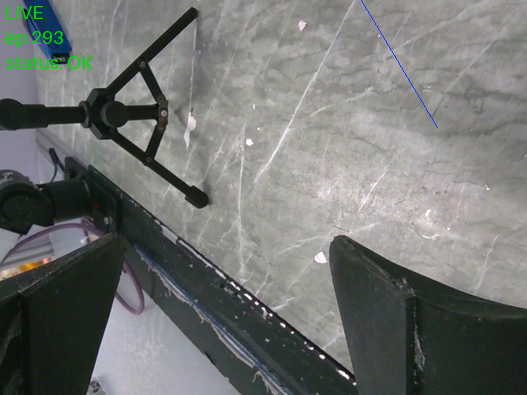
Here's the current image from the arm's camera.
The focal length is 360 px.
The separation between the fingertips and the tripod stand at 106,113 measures 19.2 centimeters.
